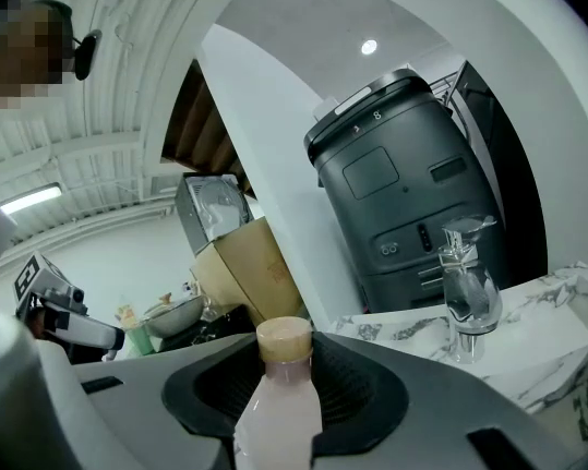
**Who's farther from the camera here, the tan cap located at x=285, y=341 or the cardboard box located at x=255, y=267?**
cardboard box

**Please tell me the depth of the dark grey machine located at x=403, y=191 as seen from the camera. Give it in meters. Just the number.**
0.452

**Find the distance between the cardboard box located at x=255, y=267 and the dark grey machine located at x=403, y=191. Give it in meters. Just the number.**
0.583

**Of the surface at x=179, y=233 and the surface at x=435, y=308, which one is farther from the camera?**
surface at x=179, y=233

